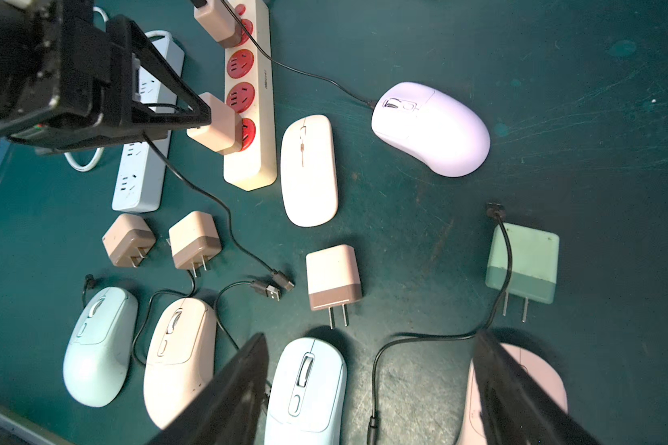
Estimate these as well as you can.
- Measuring in pixels up from the bottom edge of the photo, is the mint-green adapter near (521,264) at a greater height than the black lead near (312,73)?
- no
- Taking the gripper as zero, is the black lead near (312,73)'s sideways error toward the camera's left or right?
- left
- Using screen coordinates where y increases downward, is the dy needed to move a cursor from the black lead near (312,73) to the mint-green adapter near (521,264) positive or negative?
- positive
- In a depth visualization where nearer surfaces are drawn brighter, which would appear brighter, the black lead near (312,73) or the mint-green adapter near (521,264)?
- the mint-green adapter
- Asked to hand over the right-hand one of the two as seen in the picture, which would you give, the black lead near (312,73) or the mint-green adapter near (521,264)?
- the mint-green adapter
- Suppose the picture is shown in a mirror. Does the mint-green adapter near (521,264) then appear on the left?
- yes
